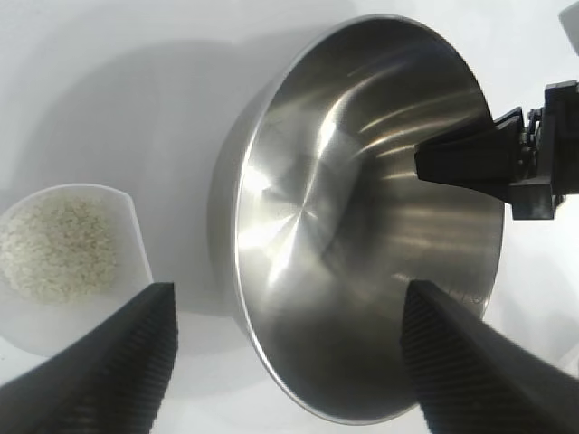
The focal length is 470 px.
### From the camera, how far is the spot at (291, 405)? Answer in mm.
333 mm or so.

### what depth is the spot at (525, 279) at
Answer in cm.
About 41.5 cm from the camera.

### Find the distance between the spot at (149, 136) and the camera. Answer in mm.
272 mm.

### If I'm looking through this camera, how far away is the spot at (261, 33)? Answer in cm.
30.5 cm.

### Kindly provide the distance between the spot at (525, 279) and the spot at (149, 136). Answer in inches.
Approximately 13.3 in.

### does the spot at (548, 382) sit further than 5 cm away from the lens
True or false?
True

